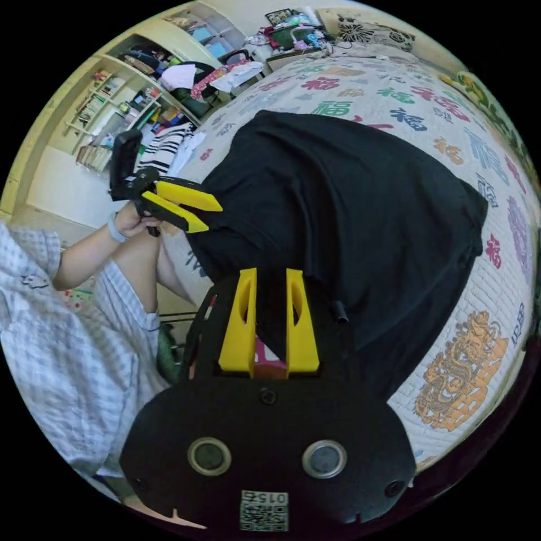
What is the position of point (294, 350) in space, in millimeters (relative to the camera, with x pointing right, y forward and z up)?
(12, 64, -33)

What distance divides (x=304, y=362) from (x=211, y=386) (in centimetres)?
3.8

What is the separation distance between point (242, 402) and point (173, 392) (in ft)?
0.087

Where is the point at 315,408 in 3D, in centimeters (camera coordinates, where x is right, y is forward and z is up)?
(1.6, 4.0, -4.4)

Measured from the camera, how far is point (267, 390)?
4.6 centimetres

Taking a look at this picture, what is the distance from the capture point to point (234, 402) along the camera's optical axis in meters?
0.042

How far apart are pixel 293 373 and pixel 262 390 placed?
17 millimetres

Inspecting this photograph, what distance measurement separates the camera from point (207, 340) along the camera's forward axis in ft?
0.224

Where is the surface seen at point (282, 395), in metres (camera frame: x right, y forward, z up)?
(0.005, 0.044, -0.041)

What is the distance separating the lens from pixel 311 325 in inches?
2.96

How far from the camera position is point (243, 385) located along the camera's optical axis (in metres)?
0.047

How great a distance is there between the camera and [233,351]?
0.211 ft

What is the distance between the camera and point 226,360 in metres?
0.060

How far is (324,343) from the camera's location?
0.219 feet

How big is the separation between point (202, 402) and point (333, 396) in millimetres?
46

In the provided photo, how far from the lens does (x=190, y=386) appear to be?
0.045 metres

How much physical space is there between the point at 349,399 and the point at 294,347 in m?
0.032
